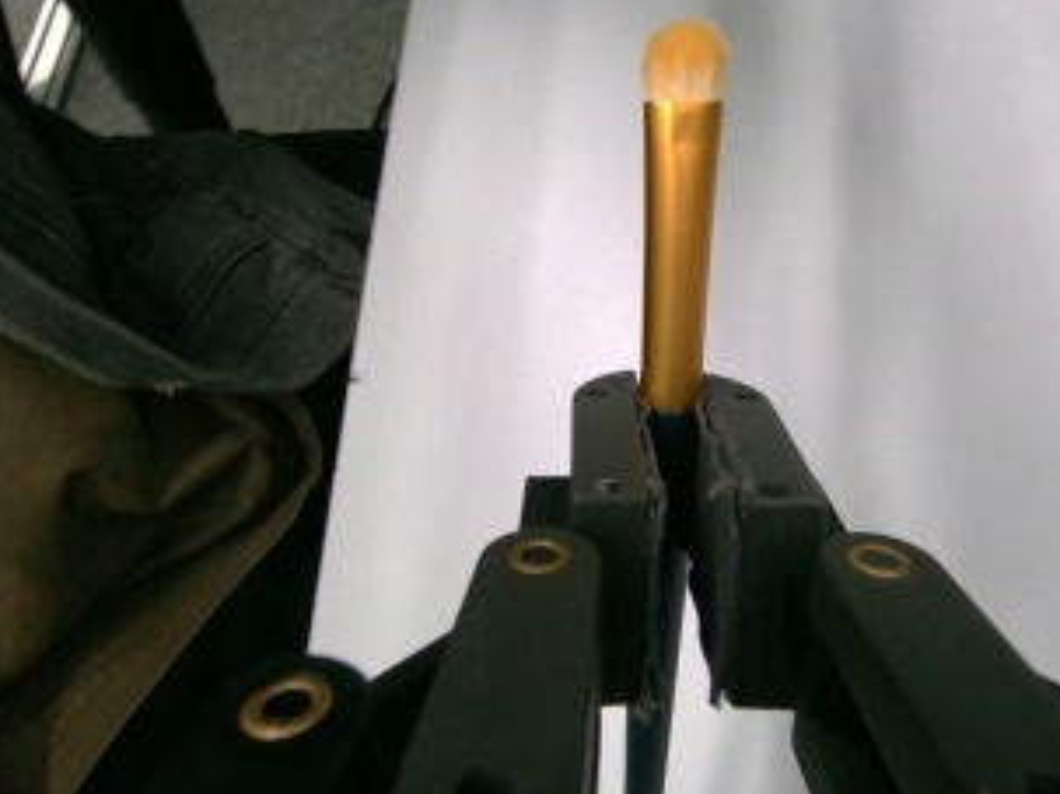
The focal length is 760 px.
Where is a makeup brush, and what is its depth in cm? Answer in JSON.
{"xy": [687, 54], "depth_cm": 7.9}
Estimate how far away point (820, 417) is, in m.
0.203
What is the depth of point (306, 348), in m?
0.320
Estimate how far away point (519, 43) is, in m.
0.257
